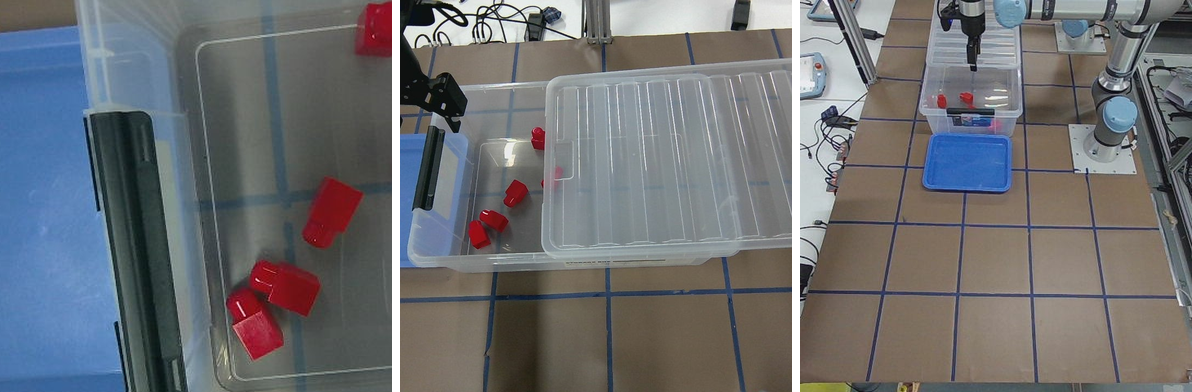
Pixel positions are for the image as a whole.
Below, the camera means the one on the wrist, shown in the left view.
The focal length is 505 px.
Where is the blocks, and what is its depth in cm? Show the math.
Location: (332, 209)
Opposite edges: (314, 246), (345, 183)
Size in the image = √((345 − 314)² + (246 − 183)²) = 70 px
Physical size ≈ 5.8 cm
Distance from the camera = focal length × physical size / size in the image = 505 × 5.8 / 70 = 41.8 cm
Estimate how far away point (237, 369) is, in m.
0.47
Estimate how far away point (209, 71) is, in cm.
42.8
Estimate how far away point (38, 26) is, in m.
0.43
